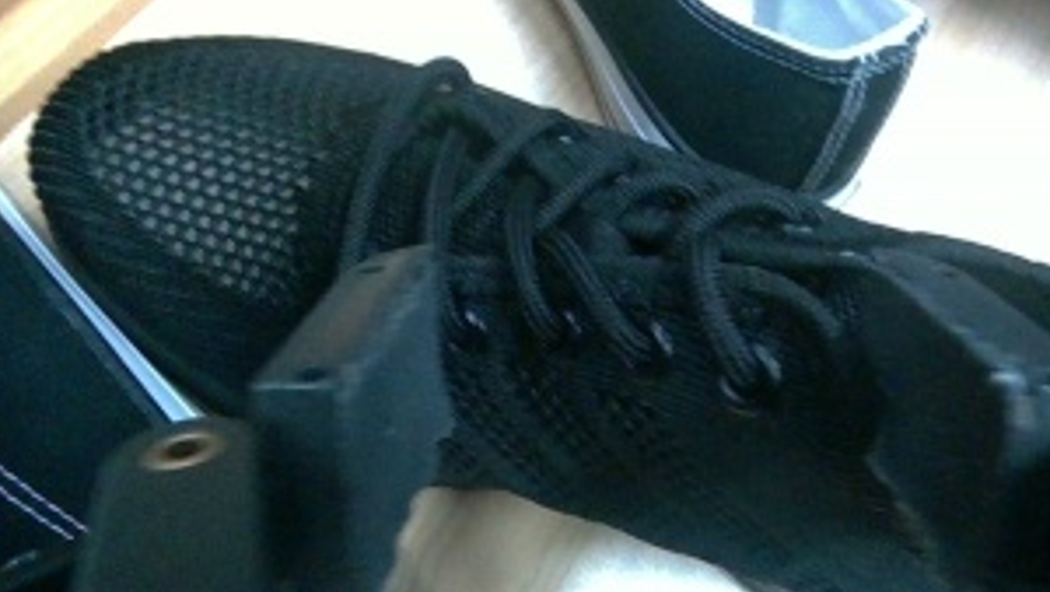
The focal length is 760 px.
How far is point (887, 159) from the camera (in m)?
0.242
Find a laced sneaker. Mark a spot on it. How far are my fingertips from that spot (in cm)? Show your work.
Where the fingertips would meet: pixel (642, 331), depth ≈ 11.4 cm
Laced sneaker: pixel (246, 162), depth ≈ 16.1 cm
Forward = object depth - fingertip depth = 16.1 - 11.4 = 4.7 cm
Right of the fingertips ≈ -8.0 cm
Down from the fingertips ≈ -3.3 cm
Straight-line distance = √(forward² + right² + down²) = √(4.7² + (-8.0)² + (-3.3)²) = 9.8 cm
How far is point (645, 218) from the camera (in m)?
0.130
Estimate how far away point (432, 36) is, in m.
0.239
